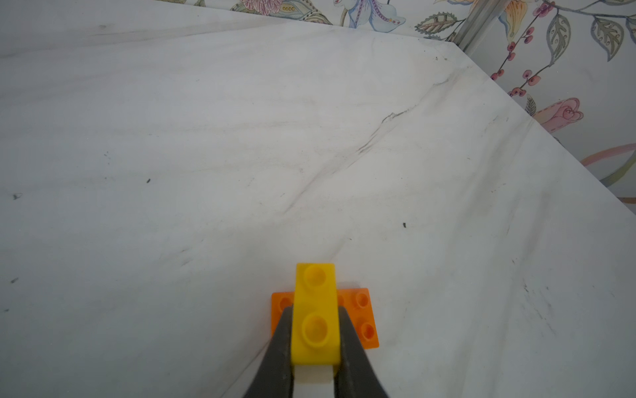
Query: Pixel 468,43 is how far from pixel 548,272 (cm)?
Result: Straight line: 52.3cm.
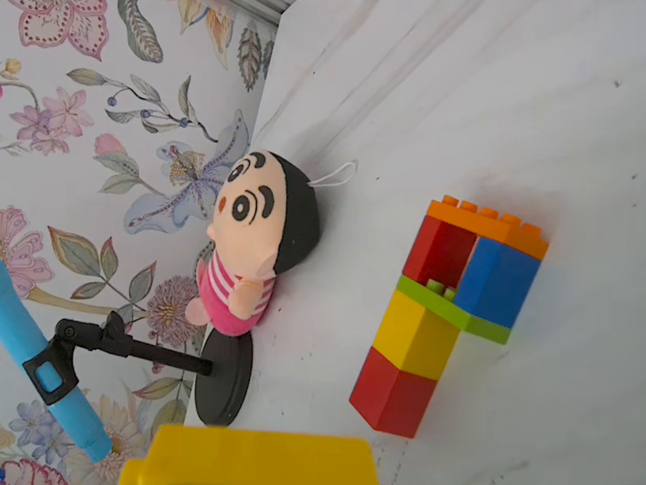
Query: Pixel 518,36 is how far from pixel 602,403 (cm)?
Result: Straight line: 22.2cm.
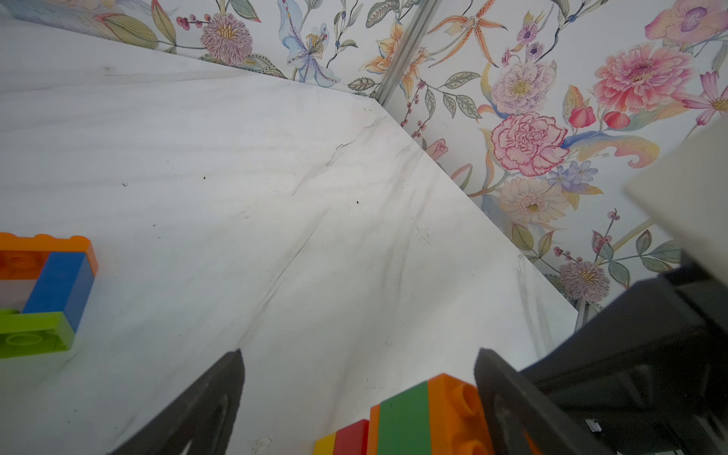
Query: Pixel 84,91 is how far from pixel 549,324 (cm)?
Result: Straight line: 71.6cm.
